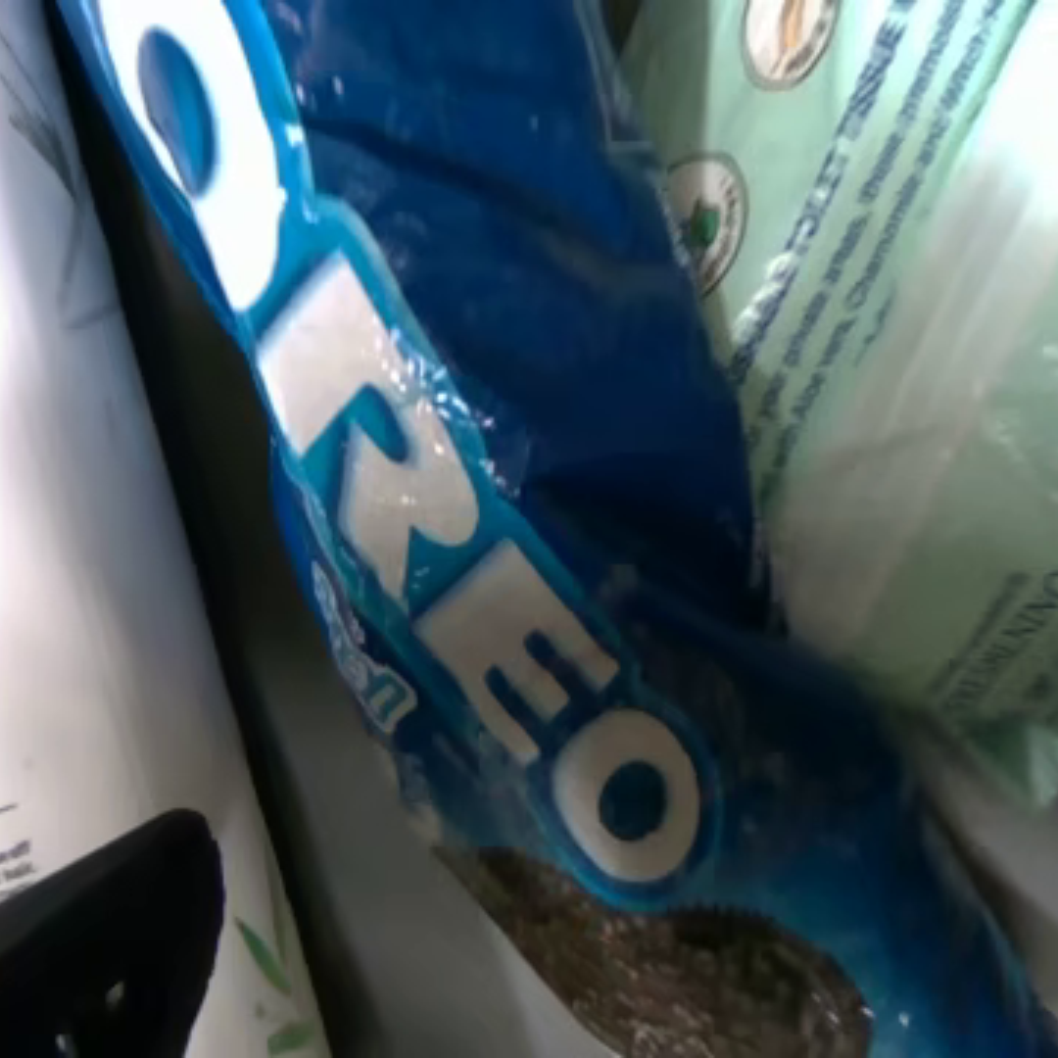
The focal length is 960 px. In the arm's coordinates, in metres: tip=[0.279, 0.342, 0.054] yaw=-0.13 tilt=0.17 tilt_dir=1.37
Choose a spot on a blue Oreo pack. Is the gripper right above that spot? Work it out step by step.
Blue Oreo pack: at (389, 148)
Going straight down, the gripper lands at: (661, 870)
Gap right in the image ~ -0.020 m
Gap up in the image ~ 0.067 m
Image right, in the arm's axes = (cos(yaw), sin(yaw)) = (cos(-0.13), sin(-0.13)) = (0.992, -0.130)
Image up, in the arm's axes = (-sin(yaw), cos(yaw)) = (0.130, 0.992)
Move = gap right * image right + gap up * image up = -0.020 * (0.992, -0.130) + 0.067 * (0.130, 0.992) = (-0.011, 0.069) m
New position = tip + move = (0.279, 0.342) + (-0.011, 0.069) = (0.268, 0.411) m
Length of the move = sqrt((-0.011)**2 + 0.069**2) = 0.070 m
Lined up (within 0.02 m)? 0.070 >= 0.02, so no
